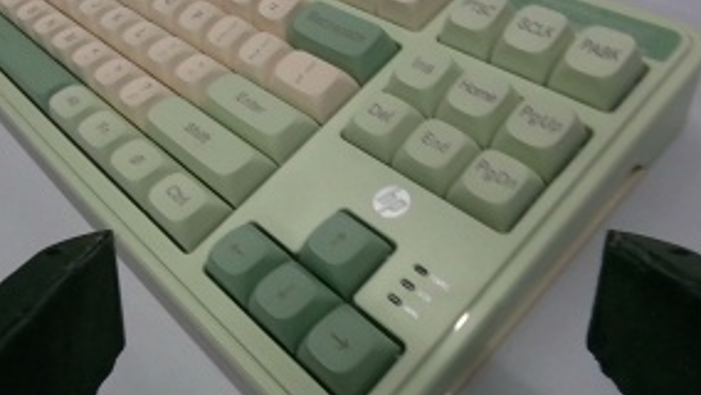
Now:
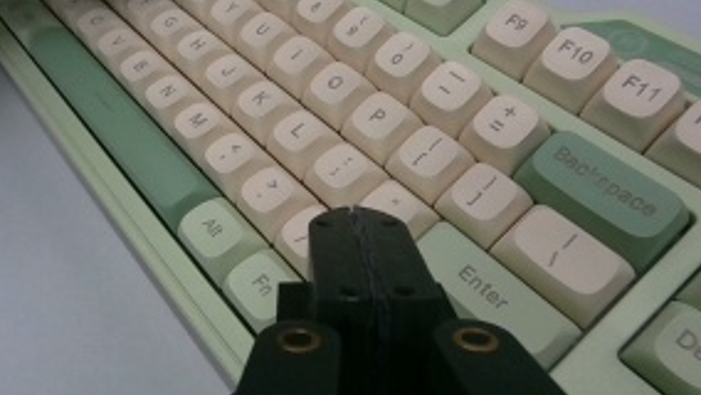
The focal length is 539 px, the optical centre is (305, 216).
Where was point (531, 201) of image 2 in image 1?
[292, 49]
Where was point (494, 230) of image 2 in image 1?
[265, 71]
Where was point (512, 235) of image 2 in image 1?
[274, 71]
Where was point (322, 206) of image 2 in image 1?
[149, 76]
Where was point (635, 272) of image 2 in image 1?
[356, 82]
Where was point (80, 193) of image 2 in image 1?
out of view
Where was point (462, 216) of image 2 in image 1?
[246, 66]
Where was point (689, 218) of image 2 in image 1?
[396, 46]
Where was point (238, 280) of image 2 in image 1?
[85, 127]
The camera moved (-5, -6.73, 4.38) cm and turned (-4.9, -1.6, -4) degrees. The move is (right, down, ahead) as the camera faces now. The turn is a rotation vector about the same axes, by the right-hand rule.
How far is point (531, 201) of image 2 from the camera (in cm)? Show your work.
Same point in image 1: (292, 49)
Lens distortion: small
Corrected for the turn = (292, 49) rotated by (4.9, 1.6, 4) degrees = (321, -3)
Disparity in x = 321 - 531 = -210 px
Pixels from centre = 321 - 305 = 16 px
Depth = (focal length * move right - pixels from centre * move ahead) / disparity = (539 * (-5) - 16 * 4.38) / (-210) = (-2695 - 70.08) / (-210) = -2765.08 / (-210) = 13.2 cm
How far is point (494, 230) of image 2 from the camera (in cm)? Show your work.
Same point in image 1: (265, 71)
Lens distortion: small
Corrected for the turn = (265, 71) rotated by (4.9, 1.6, 4) degrees = (291, 19)
Disparity in y = 19 - 230 = -211 px
Pixels from centre = 19 - 216 = -197 px
Depth = (focal length * move down - pixels from centre * move ahead) / disparity = (539 * (-6.73) - (-197) * 4.38) / (-211) = (-3627.47 - (-862.86)) / (-211) = -2764.61 / (-211) = 13.1 cm
